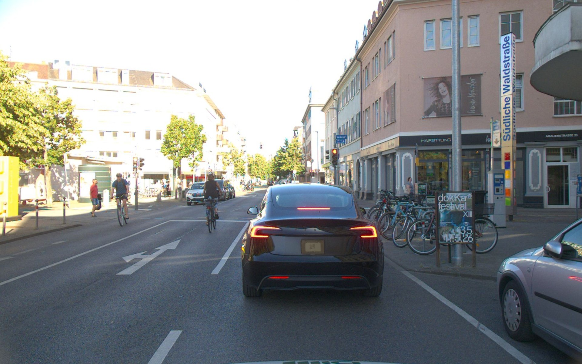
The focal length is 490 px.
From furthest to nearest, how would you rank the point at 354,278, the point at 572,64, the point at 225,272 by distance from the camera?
the point at 572,64
the point at 225,272
the point at 354,278

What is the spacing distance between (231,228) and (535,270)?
1230cm

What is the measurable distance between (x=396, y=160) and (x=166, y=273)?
2132 cm

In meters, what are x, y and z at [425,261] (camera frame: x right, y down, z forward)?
(2.45, 1.48, 9.26)

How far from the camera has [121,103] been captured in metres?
79.7

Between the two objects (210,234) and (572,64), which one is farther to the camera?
(210,234)

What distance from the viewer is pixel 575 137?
24.6 meters

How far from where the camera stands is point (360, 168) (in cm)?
3944

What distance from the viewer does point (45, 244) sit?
13.2m

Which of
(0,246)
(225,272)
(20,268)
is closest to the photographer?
(225,272)

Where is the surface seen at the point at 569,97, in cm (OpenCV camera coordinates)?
(789, -223, 1414)

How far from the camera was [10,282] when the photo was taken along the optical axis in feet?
25.4

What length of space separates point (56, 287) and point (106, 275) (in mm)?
912

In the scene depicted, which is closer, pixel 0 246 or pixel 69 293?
pixel 69 293

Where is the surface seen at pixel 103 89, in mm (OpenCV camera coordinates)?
(-30776, -13673, 78408)

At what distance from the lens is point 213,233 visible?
14.6 m

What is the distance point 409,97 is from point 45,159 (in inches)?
961

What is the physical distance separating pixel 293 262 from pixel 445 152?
82.9 feet

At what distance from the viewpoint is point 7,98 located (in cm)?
1961

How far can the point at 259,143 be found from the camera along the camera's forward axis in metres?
64.6

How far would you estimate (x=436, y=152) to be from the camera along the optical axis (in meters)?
27.8

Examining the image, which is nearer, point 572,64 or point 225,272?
point 225,272

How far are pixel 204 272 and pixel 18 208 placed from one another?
15046 millimetres
